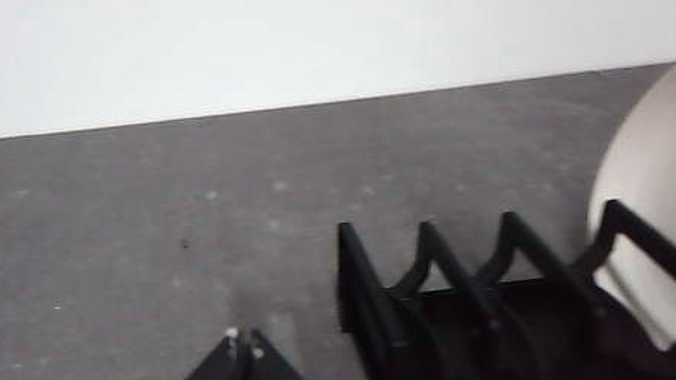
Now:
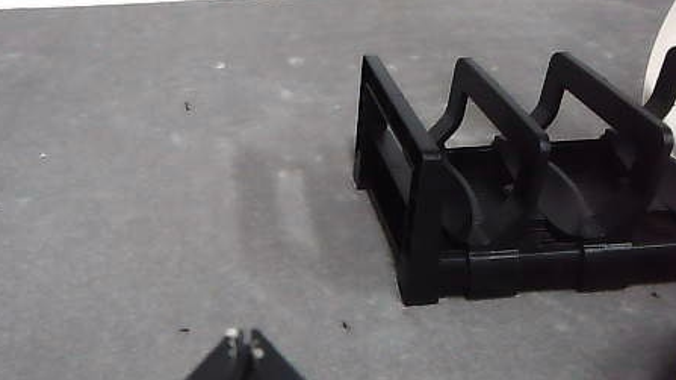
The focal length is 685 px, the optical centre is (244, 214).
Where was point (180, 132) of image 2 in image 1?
[180, 275]
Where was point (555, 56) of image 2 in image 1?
[506, 215]
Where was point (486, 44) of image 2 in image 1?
[452, 159]
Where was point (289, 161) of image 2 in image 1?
[280, 303]
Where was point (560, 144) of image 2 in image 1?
[516, 284]
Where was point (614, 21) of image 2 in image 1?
[570, 128]
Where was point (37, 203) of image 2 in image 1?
[56, 363]
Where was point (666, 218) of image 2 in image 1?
[612, 361]
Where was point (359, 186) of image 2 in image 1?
[344, 330]
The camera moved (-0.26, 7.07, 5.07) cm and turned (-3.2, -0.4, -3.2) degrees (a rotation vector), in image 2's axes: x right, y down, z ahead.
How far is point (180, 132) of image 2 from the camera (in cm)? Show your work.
In image 1: (180, 275)
Lens distortion: small
With the camera's turn undone = (180, 275) rotated by (3.2, 0.4, 3.2) degrees = (183, 233)
Disparity in y = 233 - 132 = 101 px
Pixels from centre = 233 - 214 = 19 px
Depth = (focal length × move down - pixels from centre × move ahead) / disparity = (685 × 7.07 - 19 × 5.07) / 101 = (4842.95 - 96.33) / 101 = 4746.62 / 101 = 47.0 cm
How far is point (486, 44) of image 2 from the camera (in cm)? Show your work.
In image 1: (452, 159)
Lens distortion: small
With the camera's turn undone = (452, 159) rotated by (3.2, 0.4, 3.2) degrees = (462, 132)
Disparity in y = 132 - 44 = 88 px
Pixels from centre = 132 - 214 = -82 px
Depth = (focal length × move down - pixels from centre × move ahead) / disparity = (685 × 7.07 - (-82) × 5.07) / 88 = (4842.95 - (-415.74)) / 88 = 5258.69 / 88 = 59.8 cm
